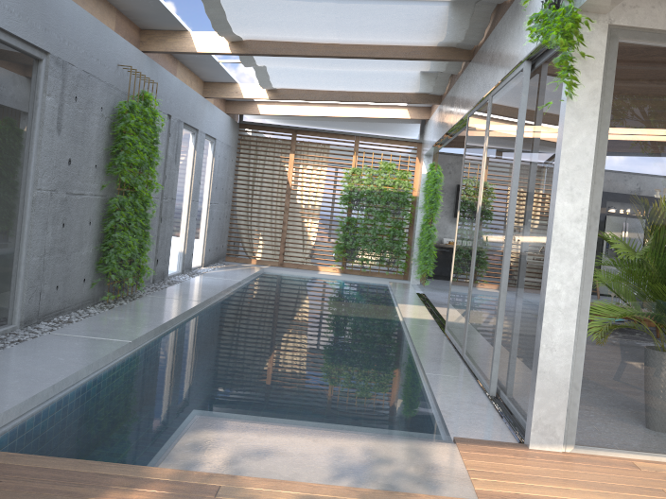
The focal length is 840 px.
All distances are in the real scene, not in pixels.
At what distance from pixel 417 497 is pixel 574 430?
154 cm

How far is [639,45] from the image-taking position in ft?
16.7

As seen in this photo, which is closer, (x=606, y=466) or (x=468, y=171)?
(x=606, y=466)

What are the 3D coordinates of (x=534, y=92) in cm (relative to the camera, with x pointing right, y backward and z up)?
(161, -663, 126)

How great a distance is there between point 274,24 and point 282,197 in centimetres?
941

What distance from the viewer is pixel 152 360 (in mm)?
7219

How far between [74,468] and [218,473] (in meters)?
0.67

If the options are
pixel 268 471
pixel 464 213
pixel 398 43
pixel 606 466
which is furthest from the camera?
pixel 398 43

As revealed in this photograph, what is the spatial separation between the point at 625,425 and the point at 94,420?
3.28 metres

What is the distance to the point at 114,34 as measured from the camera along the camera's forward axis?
9.29 meters

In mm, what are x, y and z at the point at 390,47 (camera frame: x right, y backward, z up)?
(725, -10529, 2557)

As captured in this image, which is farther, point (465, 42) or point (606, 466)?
point (465, 42)

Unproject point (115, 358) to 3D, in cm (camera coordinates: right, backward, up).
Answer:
(-181, -715, -91)

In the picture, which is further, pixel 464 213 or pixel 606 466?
pixel 464 213

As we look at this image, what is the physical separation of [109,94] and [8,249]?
2654 millimetres

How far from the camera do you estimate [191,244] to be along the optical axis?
14.8 m

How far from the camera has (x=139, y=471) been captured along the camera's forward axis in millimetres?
4082

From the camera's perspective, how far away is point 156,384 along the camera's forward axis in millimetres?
6348

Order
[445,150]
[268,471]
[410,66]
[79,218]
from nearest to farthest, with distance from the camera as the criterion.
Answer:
1. [268,471]
2. [79,218]
3. [410,66]
4. [445,150]

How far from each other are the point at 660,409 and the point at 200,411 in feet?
9.74

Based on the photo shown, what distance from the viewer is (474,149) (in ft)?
30.7

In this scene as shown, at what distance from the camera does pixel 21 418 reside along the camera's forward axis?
511 centimetres

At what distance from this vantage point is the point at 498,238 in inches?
282
